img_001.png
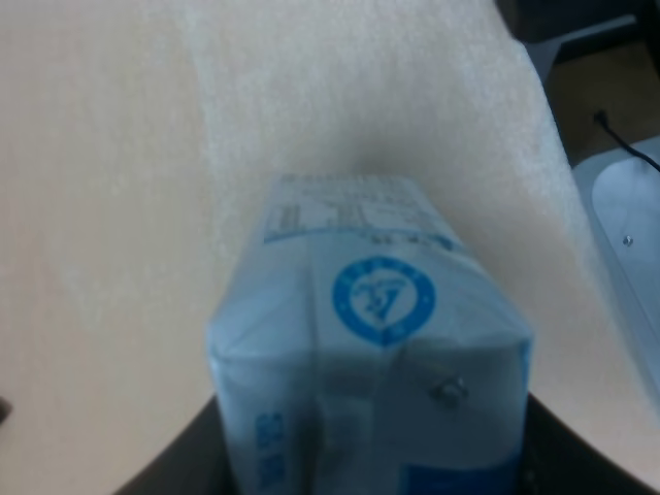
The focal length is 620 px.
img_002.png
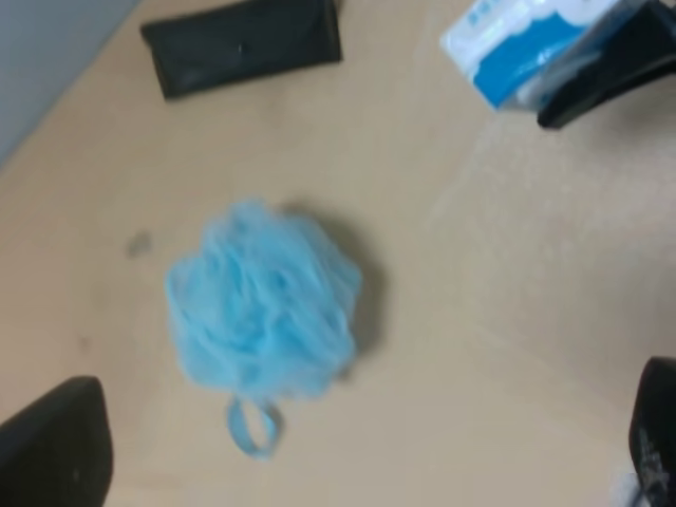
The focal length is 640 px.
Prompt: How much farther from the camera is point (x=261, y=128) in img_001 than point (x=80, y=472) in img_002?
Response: 0.315 m

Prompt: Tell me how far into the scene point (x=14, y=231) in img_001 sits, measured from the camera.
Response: 0.409 m

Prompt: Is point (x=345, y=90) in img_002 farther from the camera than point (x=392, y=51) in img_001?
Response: yep

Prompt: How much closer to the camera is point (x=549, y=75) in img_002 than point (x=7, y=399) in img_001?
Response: 0.105 m

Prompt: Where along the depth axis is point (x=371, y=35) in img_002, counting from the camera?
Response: 0.585 m

